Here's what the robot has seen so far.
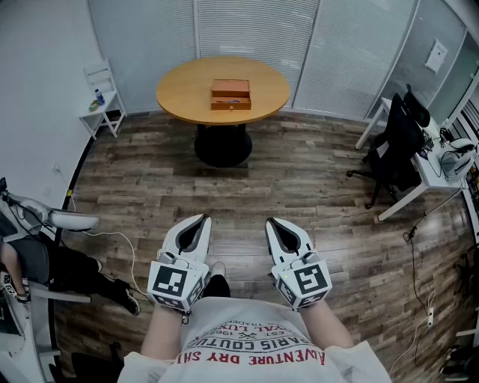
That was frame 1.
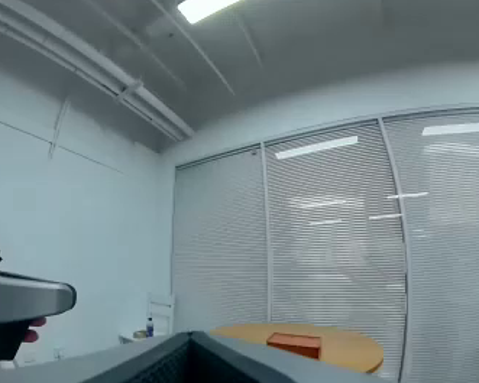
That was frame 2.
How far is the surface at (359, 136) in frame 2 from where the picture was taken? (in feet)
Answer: about 6 feet
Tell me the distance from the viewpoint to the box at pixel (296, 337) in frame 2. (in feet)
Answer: about 3 feet
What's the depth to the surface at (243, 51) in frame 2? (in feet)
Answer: about 9 feet
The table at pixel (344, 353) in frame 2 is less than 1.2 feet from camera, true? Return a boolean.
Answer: false
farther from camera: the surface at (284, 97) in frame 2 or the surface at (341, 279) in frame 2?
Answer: the surface at (284, 97) in frame 2
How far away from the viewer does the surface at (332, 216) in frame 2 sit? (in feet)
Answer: about 6 feet
